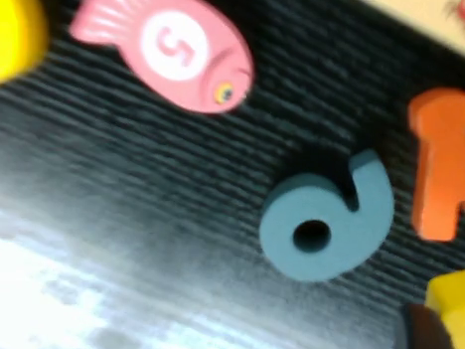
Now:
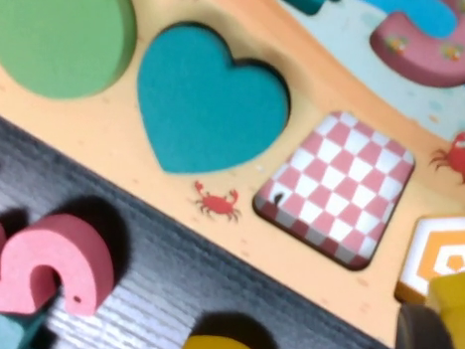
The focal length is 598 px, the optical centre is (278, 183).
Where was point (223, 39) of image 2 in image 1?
out of view
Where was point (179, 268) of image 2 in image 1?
out of view
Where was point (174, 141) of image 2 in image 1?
out of view
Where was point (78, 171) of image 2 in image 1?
out of view
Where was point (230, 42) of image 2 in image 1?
out of view
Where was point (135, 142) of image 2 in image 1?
out of view
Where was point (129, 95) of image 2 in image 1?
out of view
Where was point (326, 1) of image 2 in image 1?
out of view
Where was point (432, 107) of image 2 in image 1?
out of view
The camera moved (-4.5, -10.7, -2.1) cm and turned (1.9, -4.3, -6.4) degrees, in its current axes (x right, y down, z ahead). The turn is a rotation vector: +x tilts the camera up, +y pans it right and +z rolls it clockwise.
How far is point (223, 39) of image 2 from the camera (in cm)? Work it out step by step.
Match in image 1: out of view, so can't triangulate
Estimated depth ≈ 14.7 cm
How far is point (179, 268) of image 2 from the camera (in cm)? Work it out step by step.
Match in image 1: out of view, so can't triangulate
Estimated depth ≈ 17.1 cm
